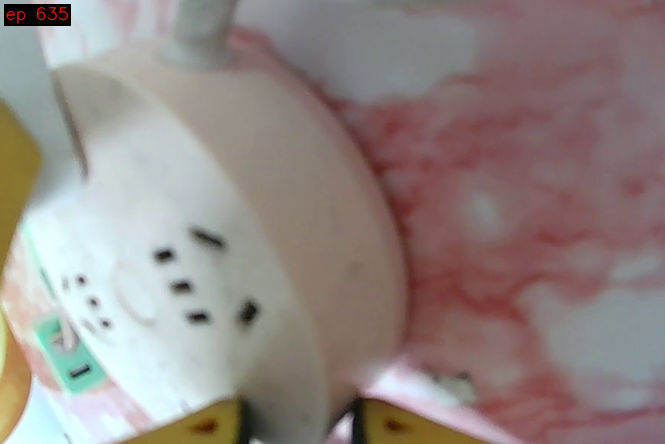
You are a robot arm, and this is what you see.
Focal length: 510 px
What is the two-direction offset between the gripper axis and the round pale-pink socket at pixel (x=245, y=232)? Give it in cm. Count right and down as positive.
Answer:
(-1.1, -4.5)
